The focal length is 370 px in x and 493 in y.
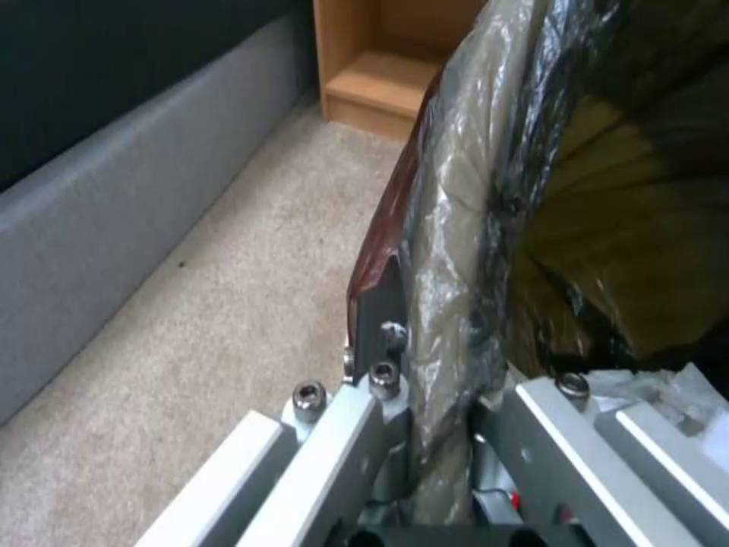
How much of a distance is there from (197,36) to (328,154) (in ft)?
0.98

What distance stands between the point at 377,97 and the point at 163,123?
43.3 centimetres

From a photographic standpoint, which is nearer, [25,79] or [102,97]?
[25,79]

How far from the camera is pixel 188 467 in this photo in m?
0.43

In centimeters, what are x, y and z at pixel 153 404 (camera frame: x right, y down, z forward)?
(-27.0, 12.4, 47.1)

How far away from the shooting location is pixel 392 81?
0.84 metres

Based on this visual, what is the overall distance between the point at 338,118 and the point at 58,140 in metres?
0.54

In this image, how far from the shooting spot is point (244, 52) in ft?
2.15

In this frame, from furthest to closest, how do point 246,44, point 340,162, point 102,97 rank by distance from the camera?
point 340,162 → point 246,44 → point 102,97

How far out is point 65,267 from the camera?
0.46m

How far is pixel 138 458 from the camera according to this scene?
17.11 inches

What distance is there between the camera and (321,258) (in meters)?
0.62

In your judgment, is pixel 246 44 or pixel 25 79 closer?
pixel 25 79

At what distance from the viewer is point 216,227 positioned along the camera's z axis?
659mm

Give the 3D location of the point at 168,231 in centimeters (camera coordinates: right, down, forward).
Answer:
(-32.0, -5.5, 60.3)

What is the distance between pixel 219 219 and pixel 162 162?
13.7cm

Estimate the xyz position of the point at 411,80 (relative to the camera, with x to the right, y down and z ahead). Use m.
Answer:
(0.109, -0.334, 0.839)

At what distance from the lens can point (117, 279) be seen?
1.754 ft

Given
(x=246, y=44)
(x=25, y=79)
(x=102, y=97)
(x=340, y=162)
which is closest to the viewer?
(x=25, y=79)

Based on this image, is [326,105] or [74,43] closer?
[74,43]

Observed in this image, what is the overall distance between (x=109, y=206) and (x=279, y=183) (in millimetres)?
305

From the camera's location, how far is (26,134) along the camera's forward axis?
1.345 feet

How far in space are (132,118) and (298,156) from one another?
1.099 feet
